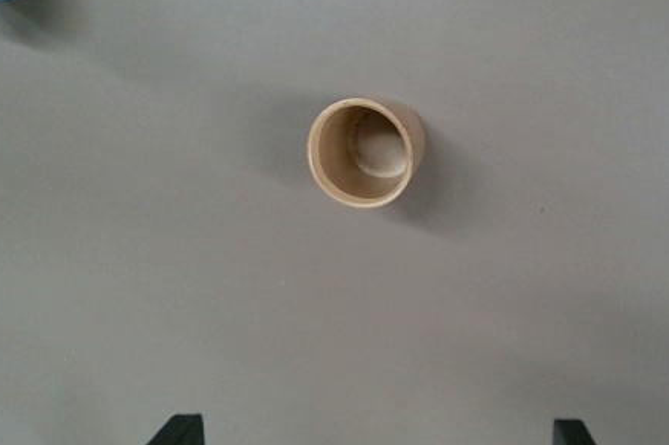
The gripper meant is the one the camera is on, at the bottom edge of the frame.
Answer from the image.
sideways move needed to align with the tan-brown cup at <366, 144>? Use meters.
left by 0.04 meters
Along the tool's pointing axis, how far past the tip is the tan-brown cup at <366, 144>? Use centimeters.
around 40 centimeters
